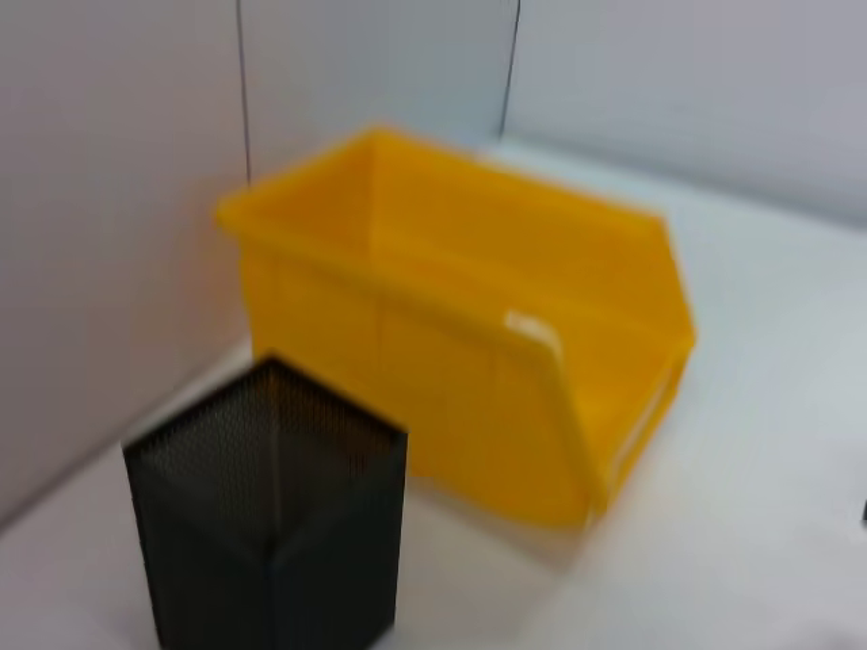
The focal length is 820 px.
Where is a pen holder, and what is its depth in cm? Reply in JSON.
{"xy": [272, 530], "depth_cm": 26.3}
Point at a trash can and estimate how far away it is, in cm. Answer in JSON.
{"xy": [461, 352], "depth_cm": 36.7}
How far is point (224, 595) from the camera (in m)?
0.286
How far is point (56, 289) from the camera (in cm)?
37.5
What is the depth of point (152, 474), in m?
0.277
